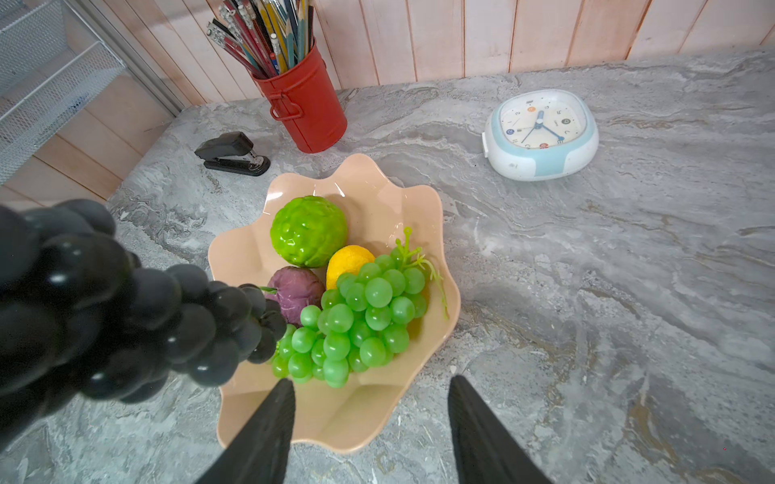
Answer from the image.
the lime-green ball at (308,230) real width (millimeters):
68
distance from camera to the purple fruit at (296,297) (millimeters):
242
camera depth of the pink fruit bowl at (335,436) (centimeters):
17.7
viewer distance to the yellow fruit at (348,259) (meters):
0.241
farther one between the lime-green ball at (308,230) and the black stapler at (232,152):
black stapler
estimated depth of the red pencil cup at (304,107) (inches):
14.3
